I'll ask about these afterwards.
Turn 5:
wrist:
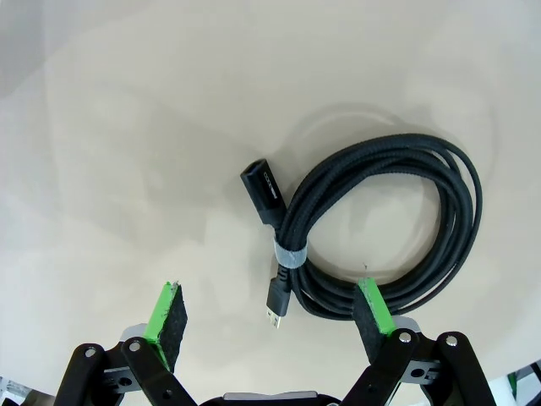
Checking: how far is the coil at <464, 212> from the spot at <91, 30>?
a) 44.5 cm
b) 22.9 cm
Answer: b) 22.9 cm
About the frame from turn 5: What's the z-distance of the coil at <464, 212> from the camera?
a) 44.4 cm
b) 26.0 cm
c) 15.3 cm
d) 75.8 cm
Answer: c) 15.3 cm
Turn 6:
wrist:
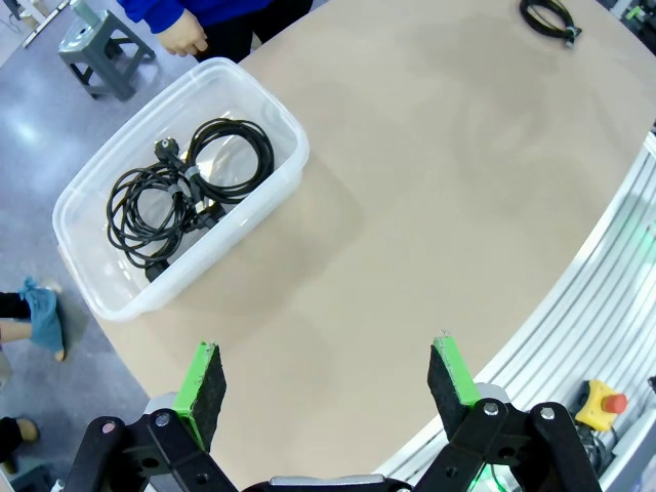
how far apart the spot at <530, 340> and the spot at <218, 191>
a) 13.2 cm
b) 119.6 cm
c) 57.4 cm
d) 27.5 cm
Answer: c) 57.4 cm
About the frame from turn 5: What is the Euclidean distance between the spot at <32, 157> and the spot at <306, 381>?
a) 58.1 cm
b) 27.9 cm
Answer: b) 27.9 cm
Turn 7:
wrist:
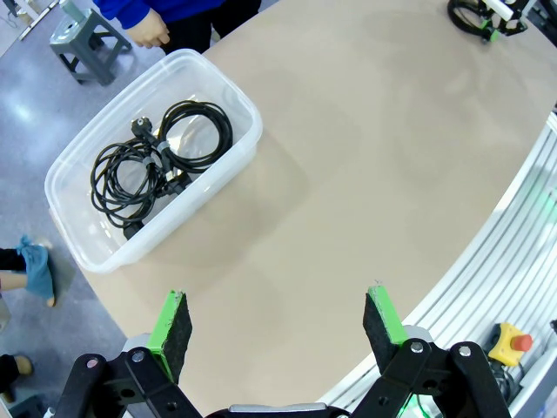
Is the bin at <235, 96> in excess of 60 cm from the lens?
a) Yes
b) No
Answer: b) No
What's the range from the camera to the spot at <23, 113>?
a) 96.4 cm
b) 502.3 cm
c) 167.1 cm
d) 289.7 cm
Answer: c) 167.1 cm
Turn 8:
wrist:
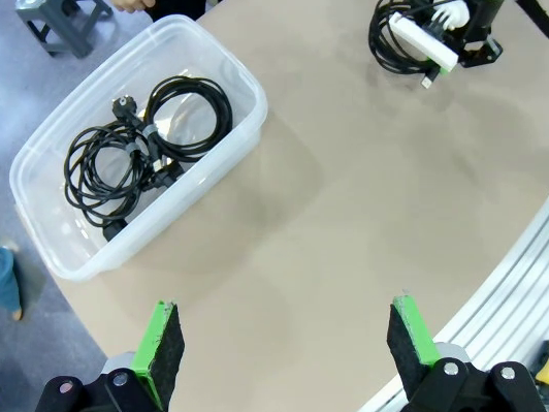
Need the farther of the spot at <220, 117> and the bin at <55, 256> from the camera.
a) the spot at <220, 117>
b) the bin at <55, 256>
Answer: a) the spot at <220, 117>
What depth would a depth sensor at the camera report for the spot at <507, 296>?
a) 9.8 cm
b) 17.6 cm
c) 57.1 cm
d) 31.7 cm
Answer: c) 57.1 cm
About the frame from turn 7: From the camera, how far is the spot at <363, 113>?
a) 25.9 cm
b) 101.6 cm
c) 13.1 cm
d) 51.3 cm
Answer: d) 51.3 cm
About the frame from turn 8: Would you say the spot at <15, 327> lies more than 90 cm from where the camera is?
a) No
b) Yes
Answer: b) Yes
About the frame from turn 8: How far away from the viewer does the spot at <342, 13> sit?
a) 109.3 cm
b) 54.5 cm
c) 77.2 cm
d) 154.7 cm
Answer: b) 54.5 cm
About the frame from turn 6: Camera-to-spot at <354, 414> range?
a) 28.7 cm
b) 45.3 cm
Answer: b) 45.3 cm
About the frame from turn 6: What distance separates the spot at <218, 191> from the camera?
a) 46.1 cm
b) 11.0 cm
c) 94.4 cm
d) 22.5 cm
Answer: a) 46.1 cm
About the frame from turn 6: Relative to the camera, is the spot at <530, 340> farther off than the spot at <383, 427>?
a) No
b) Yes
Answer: b) Yes
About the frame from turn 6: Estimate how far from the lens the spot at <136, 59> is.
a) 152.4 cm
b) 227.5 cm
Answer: a) 152.4 cm
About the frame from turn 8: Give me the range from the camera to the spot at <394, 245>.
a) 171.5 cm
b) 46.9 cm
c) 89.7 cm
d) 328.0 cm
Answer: b) 46.9 cm
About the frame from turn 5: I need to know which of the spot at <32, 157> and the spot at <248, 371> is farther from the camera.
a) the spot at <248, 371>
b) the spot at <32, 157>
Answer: a) the spot at <248, 371>
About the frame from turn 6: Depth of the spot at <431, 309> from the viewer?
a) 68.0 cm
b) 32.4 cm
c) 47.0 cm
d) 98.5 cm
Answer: c) 47.0 cm
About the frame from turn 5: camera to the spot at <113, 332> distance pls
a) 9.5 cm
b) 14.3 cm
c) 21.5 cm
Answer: c) 21.5 cm
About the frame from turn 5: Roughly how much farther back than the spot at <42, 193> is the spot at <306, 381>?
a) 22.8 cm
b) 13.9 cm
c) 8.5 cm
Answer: c) 8.5 cm
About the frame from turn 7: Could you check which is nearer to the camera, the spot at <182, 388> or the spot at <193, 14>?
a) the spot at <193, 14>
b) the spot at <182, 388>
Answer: b) the spot at <182, 388>
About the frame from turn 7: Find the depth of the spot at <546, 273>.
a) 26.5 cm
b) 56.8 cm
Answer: b) 56.8 cm
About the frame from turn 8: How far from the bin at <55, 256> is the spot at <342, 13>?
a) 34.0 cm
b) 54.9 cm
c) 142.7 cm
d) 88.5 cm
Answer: b) 54.9 cm
